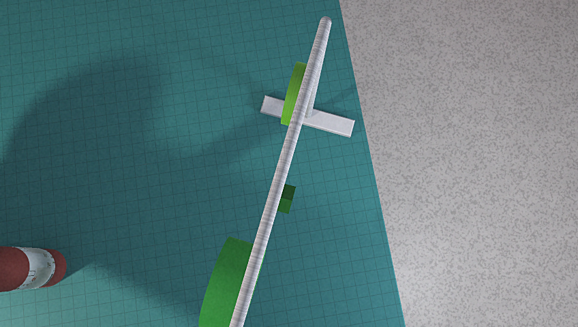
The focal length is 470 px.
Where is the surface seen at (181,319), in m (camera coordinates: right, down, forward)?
(-0.169, 0.247, 0.749)

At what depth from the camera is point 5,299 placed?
0.75 meters

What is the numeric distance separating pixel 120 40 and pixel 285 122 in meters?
0.47

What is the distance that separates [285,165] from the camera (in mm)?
456

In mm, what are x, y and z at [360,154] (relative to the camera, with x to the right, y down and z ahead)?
(123, -16, 809)

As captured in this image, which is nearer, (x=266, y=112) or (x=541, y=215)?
(x=266, y=112)

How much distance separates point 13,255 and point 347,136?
52.6 cm

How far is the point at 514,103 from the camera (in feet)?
5.36

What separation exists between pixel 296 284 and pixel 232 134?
272mm

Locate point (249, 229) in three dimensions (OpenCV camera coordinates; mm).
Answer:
(-64, 109, 780)

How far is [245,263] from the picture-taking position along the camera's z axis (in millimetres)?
547

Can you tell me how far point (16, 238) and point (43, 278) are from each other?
12.2cm

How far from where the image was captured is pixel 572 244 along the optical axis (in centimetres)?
153.9

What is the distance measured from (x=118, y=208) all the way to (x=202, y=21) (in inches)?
14.16

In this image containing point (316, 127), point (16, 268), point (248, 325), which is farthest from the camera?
point (316, 127)

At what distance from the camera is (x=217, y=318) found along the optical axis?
53.7 cm

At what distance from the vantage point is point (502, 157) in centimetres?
159.3

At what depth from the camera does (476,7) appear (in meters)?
1.70

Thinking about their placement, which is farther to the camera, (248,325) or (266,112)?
(266,112)

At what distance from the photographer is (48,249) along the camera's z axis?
2.436ft

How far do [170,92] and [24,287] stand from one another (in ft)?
1.23

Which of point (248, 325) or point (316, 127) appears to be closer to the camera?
point (248, 325)

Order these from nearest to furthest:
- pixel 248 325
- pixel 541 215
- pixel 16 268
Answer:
pixel 16 268
pixel 248 325
pixel 541 215
